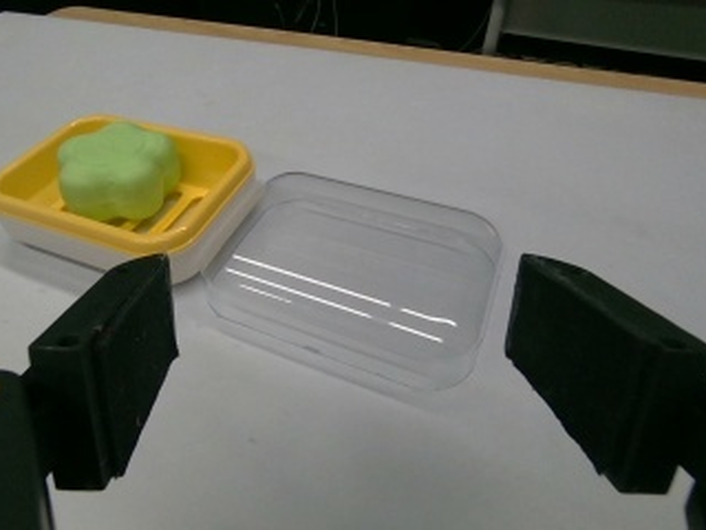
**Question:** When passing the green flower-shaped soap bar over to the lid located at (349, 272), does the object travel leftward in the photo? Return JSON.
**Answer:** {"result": "no"}

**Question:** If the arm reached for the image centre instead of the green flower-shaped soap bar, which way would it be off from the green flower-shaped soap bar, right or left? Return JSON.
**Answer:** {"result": "right"}

